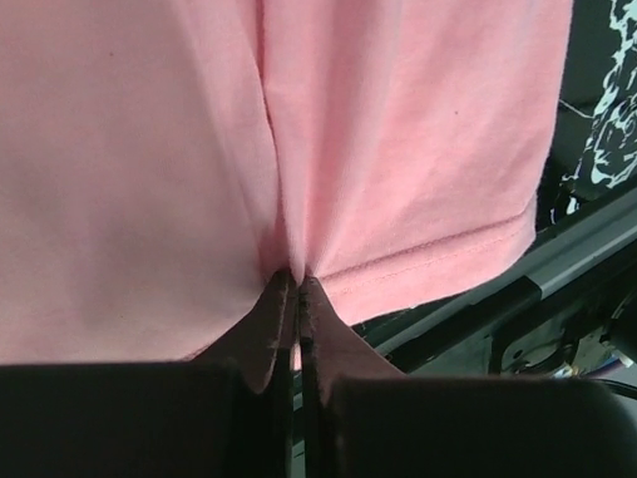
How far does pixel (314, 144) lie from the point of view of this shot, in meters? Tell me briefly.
Along the camera's viewing axis, pixel (314, 144) is 0.123 m out.

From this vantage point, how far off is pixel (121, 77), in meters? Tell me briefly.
Pixel (121, 77) has a depth from the camera of 0.094 m.

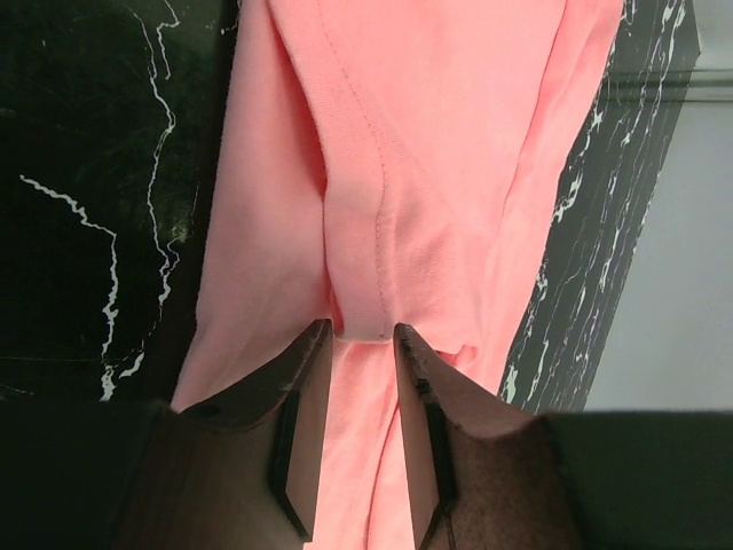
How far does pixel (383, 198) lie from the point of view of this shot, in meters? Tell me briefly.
Along the camera's viewing axis, pixel (383, 198) is 0.142 m out.

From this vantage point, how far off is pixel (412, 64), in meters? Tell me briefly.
Pixel (412, 64) has a depth from the camera of 0.144 m.

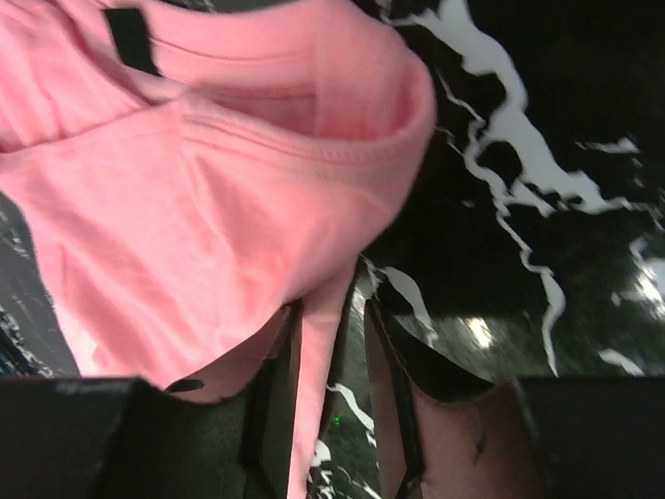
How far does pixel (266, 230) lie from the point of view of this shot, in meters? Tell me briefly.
Along the camera's viewing axis, pixel (266, 230) is 0.138 m out.

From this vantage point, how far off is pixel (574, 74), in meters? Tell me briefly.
Pixel (574, 74) has a depth from the camera of 0.089 m.

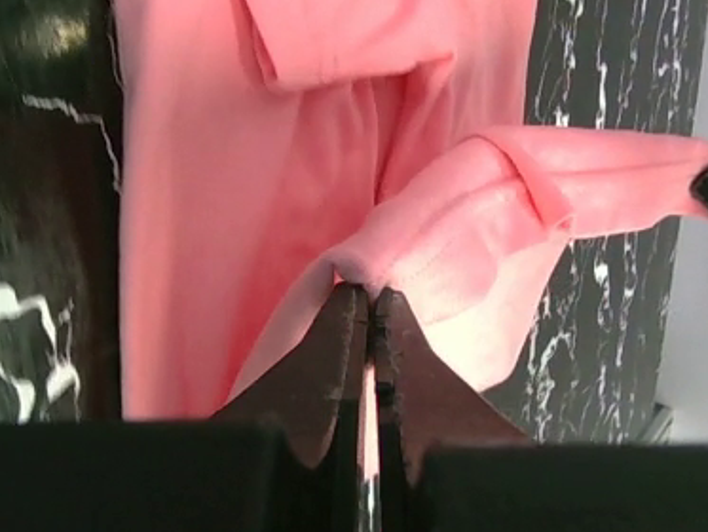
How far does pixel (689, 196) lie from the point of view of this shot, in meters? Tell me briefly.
Along the camera's viewing axis, pixel (689, 196) is 0.268 m out.

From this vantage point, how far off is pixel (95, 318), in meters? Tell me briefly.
Pixel (95, 318) has a depth from the camera of 0.205 m.

